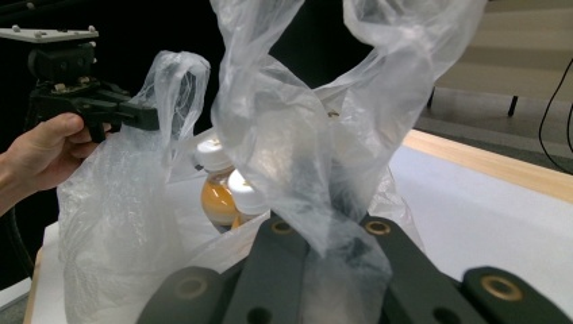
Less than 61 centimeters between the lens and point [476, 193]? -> yes
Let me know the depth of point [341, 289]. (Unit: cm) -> Approximately 6.1 centimeters.
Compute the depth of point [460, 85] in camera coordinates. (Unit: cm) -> Approximately 145.1 centimeters.
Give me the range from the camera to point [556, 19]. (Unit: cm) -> The depth is 106.3 centimeters.
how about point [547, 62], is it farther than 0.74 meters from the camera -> yes
